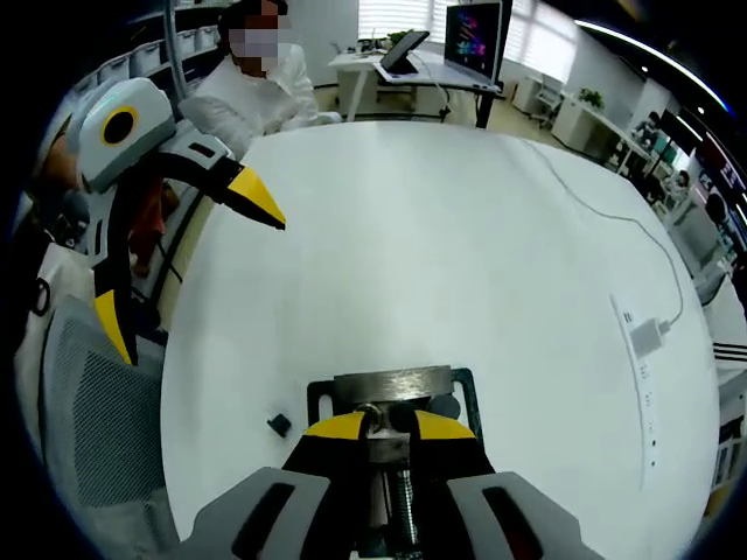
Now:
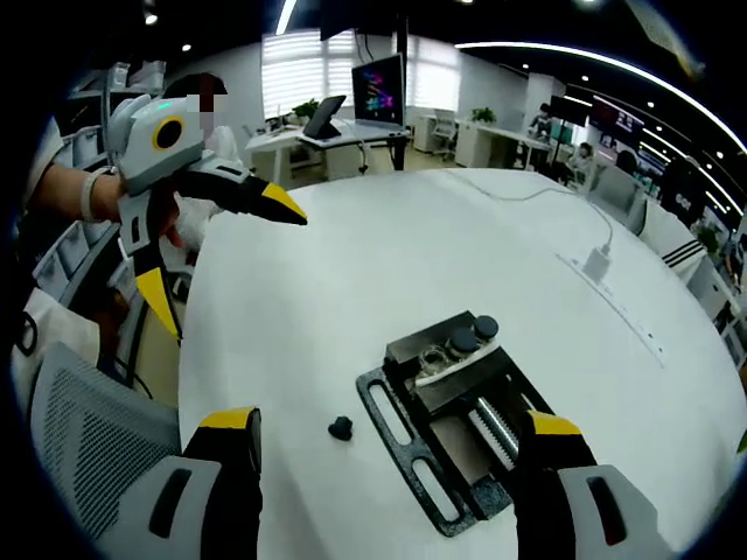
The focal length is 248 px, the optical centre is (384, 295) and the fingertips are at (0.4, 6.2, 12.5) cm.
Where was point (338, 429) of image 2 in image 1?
[276, 426]
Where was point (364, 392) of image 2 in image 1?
[312, 400]
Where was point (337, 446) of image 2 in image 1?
[272, 438]
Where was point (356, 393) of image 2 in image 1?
[305, 397]
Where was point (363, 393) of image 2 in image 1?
[311, 400]
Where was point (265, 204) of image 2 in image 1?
[236, 199]
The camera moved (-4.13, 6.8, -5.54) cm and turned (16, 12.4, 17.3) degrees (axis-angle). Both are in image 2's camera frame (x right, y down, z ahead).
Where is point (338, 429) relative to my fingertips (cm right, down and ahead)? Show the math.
Same point in image 1: (276, 426)
Lens distortion: too large to triangulate
Depth by eye ≈ 16.1 cm
Right of the camera ≈ -3.4 cm
Down from the camera ≈ 9.8 cm
Offset = (right, down, depth) − fingertips = (-3.4, 9.8, 16.1) − (0.4, 6.2, 12.5) = (-3.8, 3.6, 3.6) cm
Between the fingers? no
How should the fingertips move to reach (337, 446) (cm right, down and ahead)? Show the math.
Same point in image 1: (272, 438)
Lens distortion: too large to triangulate
Depth by eye ≈ 16.1 cm
Right of the camera ≈ -3.5 cm
Down from the camera ≈ 11.4 cm
Offset = (right, down, depth) − fingertips = (-3.5, 11.4, 16.1) − (0.4, 6.2, 12.5) = (-3.9, 5.2, 3.6) cm
Between the fingers? no
